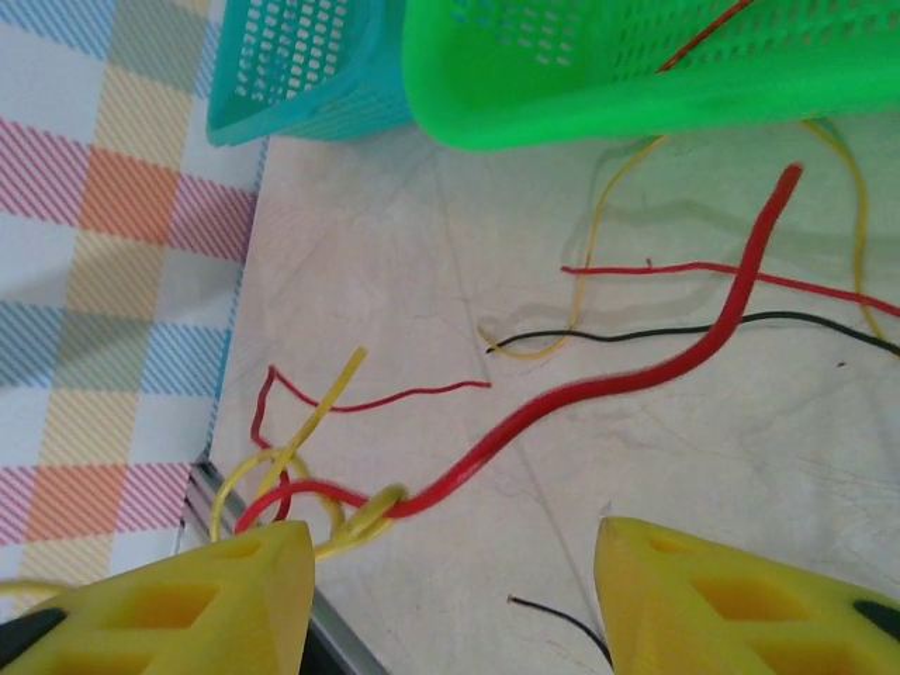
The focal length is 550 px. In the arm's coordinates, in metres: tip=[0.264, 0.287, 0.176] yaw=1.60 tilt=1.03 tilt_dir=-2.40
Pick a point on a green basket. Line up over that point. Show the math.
Green basket: pixel (501, 73)
Going straight down, the gripper lands at: (786, 506)
Offset right in the image ≈ -0.069 m
Offset up in the image ≈ 0.192 m
Image right, in the arm's axes = (cos(yaw), sin(yaw)) = (cos(1.60), sin(1.60)) = (-0.029, 1.000)
Image up, in the arm's axes = (-sin(yaw), cos(yaw)) = (-1.000, -0.029)
Move = offset right × image right + offset up × image up = -0.069 × (-0.029, 1.000) + 0.192 × (-1.000, -0.029) = (-0.190, -0.075) m
New position = tip + move = (0.264, 0.287) + (-0.190, -0.075) = (0.074, 0.212) m
Distance to move = √((-0.190)² + (-0.075)²) = 0.204 m
Already lined up (within 0.02 m)? 0.204 ≥ 0.02, so no
